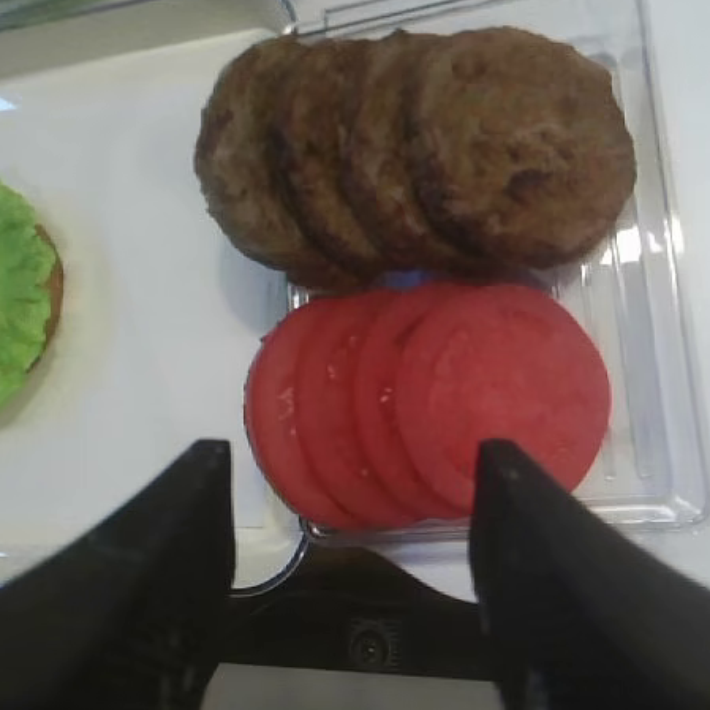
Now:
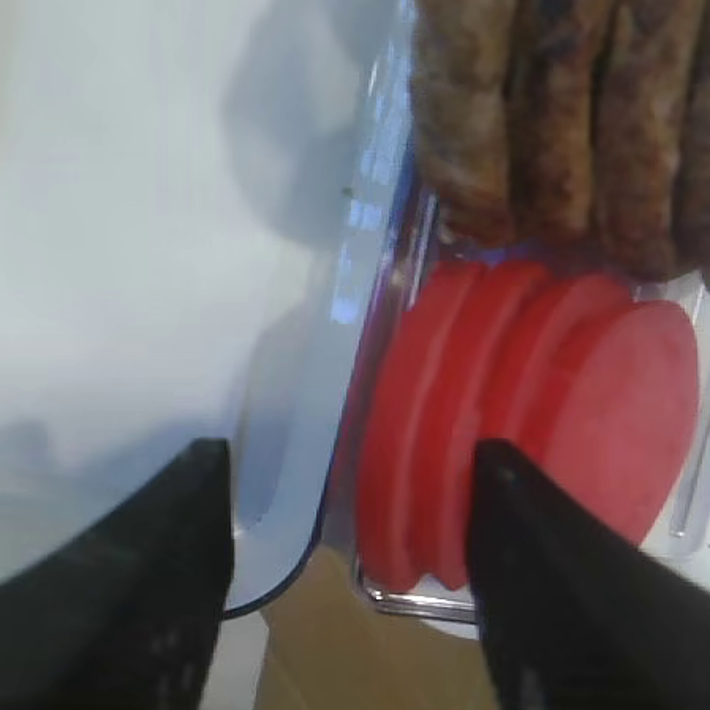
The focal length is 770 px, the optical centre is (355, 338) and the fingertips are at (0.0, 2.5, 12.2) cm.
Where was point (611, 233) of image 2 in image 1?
[391, 250]
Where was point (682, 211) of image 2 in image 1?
[429, 218]
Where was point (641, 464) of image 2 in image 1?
[546, 415]
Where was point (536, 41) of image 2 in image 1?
[277, 165]
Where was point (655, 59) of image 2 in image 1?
[355, 144]
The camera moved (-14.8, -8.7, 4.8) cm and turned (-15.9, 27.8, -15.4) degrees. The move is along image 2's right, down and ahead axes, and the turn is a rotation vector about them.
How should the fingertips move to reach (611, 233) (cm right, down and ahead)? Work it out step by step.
In image 1: (391, 250)
Lens distortion: small
Without the rotation = (391, 250) rotated by (15.9, -27.8, 15.4) degrees = (44, -43)
Parallax in x = 44 − 611 = -567 px
Pixels from centre = 44 − 355 = -311 px
Depth = (focal length × move right − pixels from centre × move ahead) ÷ parallax = (770 × (-14.8) − (-311) × 4.8) ÷ (-567) = (-11396 − (-1492.8)) ÷ (-567) = -9903.2 ÷ (-567) = 17.5 cm
Right of the camera = (x − centre x) × depth ÷ focal length = (611 − 355) × 17.5 ÷ 770 = 5.8 cm
Down from the camera = (y − centre y) × depth ÷ focal length = (233 − 338) × 17.5 ÷ 770 = -2.4 cm
From the fingertips = (right, down, depth) − fingertips = (5.8, -2.4, 17.5) − (0.0, 2.5, 12.2) = (5.8, -4.9, 5.3) cm
Would the fingertips close on that exact spot? no
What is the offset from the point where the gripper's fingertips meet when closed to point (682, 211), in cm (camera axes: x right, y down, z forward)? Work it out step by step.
In image 1: (429, 218)
Lens distortion: small
Without the rotation = (429, 218) rotated by (15.9, -27.8, 15.4) degrees = (99, -62)
Parallax in x = 99 − 682 = -583 px
Pixels from centre = 99 − 355 = -256 px
Depth = (focal length × move right − pixels from centre × move ahead) ÷ parallax = (770 × (-14.8) − (-256) × 4.8) ÷ (-583) = (-11396 − (-1228.8)) ÷ (-583) = -10167.2 ÷ (-583) = 17.4 cm
Right of the camera = (x − centre x) × depth ÷ focal length = (682 − 355) × 17.4 ÷ 770 = 7.4 cm
Down from the camera = (y − centre y) × depth ÷ focal length = (211 − 338) × 17.4 ÷ 770 = -2.9 cm
From the fingertips = (right, down, depth) − fingertips = (7.4, -2.9, 17.4) − (0.0, 2.5, 12.2) = (7.4, -5.4, 5.2) cm
Would the fingertips close on that exact spot? no
